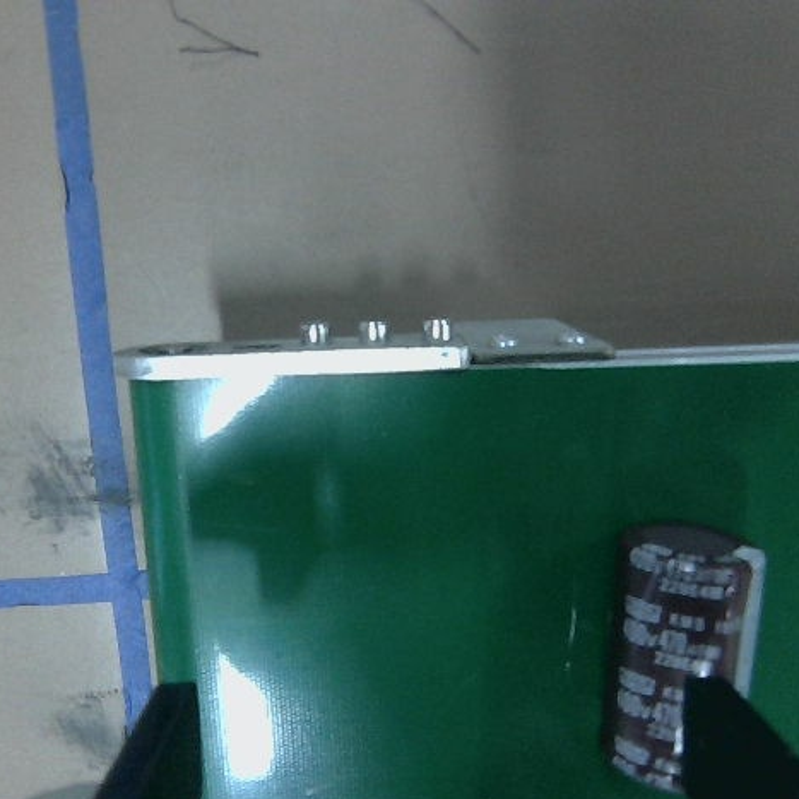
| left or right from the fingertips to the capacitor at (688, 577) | right |
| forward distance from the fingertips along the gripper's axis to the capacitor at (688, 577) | 3.1 centimetres |
